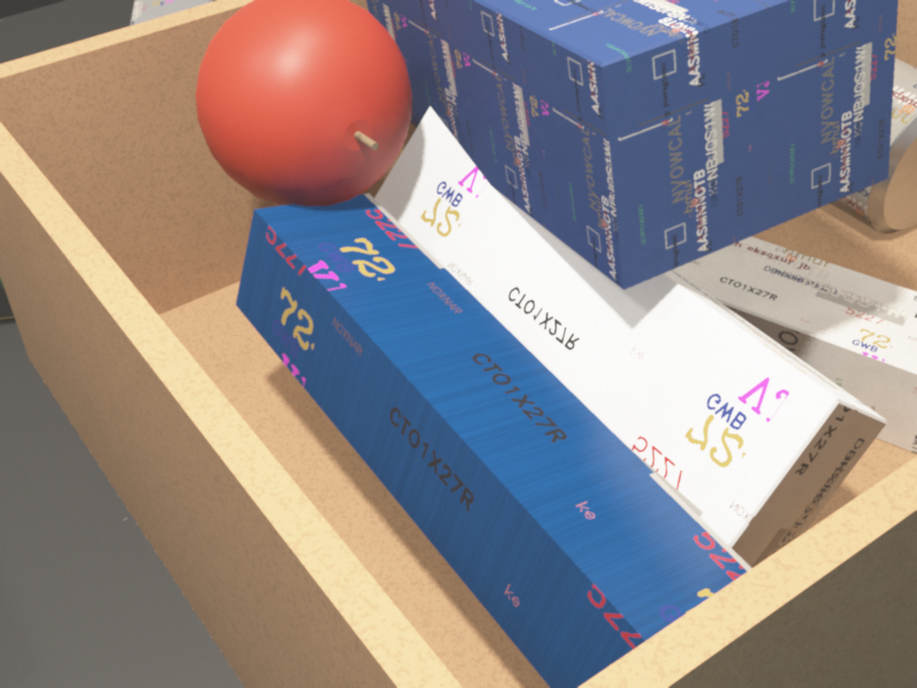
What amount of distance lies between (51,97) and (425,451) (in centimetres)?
18.4

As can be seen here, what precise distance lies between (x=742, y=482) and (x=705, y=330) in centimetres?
4.4

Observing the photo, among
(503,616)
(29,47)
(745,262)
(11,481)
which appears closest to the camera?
(503,616)

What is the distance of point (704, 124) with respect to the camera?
30.3cm

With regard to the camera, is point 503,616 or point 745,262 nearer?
point 503,616

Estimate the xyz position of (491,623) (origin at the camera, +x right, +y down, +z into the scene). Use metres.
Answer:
(0.010, 0.086, 0.353)

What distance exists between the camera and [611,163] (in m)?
0.295

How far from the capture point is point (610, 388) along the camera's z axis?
336 millimetres

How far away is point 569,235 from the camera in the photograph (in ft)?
1.105

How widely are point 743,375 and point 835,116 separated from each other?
0.078 m

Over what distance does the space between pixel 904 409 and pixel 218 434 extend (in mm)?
251

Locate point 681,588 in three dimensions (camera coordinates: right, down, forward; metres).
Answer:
(0.055, 0.060, 0.282)

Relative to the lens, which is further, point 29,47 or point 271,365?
point 29,47

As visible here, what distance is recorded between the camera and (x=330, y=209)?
1.238ft

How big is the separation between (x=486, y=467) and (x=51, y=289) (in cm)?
14.4

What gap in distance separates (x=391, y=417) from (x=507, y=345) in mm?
42

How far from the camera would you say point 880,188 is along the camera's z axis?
46.7 cm

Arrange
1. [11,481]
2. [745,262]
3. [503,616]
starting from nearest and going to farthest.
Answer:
[503,616] < [11,481] < [745,262]

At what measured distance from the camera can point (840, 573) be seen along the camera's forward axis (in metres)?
0.228

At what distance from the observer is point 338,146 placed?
0.355m

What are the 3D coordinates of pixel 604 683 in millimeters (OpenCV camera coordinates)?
(26, 61, 205)

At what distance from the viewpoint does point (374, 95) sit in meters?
0.356

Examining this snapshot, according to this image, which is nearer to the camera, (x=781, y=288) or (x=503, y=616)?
(x=503, y=616)
